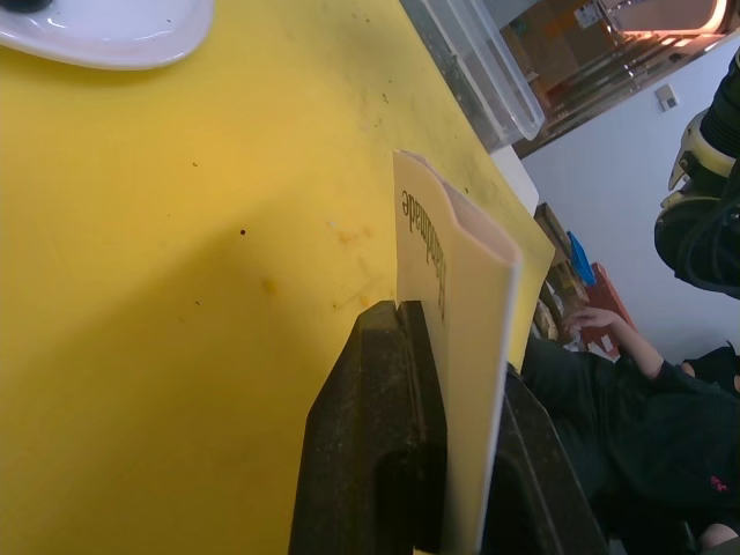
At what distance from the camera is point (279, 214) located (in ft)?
0.471

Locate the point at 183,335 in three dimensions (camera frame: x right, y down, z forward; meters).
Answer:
(-0.042, 0.013, 0.100)

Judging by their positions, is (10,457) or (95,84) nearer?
(10,457)

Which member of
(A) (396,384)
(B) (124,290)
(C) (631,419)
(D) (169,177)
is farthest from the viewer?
(C) (631,419)

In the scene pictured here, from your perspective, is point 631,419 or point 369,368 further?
point 631,419

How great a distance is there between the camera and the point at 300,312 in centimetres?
13.2

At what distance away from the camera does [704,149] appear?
0.986 feet

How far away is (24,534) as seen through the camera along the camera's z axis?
68 millimetres

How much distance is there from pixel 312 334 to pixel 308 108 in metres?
0.103

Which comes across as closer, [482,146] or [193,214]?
[193,214]

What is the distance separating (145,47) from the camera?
114 millimetres

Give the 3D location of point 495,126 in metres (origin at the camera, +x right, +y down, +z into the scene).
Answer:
(0.106, -0.131, 0.392)

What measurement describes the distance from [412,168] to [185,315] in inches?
2.38

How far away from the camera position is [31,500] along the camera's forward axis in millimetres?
70

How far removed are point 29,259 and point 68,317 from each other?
13mm

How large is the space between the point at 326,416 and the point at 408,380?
1.3cm

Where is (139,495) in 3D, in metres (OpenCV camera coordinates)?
(-0.042, 0.039, 0.081)

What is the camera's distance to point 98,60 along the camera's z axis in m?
0.103

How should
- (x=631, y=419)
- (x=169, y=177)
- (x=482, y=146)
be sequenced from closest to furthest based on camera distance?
(x=169, y=177) < (x=482, y=146) < (x=631, y=419)

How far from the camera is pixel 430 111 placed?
0.318 m

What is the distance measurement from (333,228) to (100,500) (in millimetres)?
109

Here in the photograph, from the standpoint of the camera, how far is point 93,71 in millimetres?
112

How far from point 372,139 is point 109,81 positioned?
13.0cm
